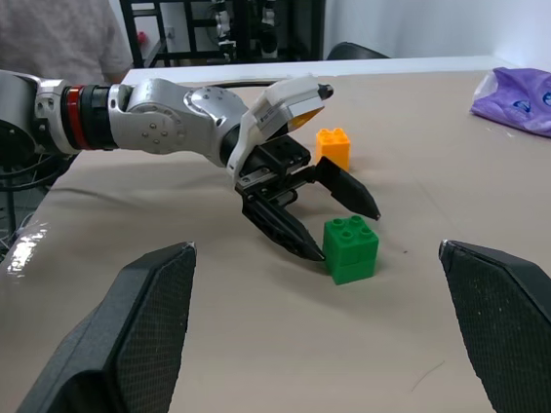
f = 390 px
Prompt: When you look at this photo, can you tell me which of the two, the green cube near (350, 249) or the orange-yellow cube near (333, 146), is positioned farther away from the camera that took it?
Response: orange-yellow cube

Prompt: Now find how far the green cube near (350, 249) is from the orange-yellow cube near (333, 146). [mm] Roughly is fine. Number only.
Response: 156

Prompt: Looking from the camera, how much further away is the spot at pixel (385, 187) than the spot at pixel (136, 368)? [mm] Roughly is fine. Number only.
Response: 335

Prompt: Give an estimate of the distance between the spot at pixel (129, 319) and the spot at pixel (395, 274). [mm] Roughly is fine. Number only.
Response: 259

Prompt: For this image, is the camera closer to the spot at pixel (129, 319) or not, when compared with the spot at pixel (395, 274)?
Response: Yes.

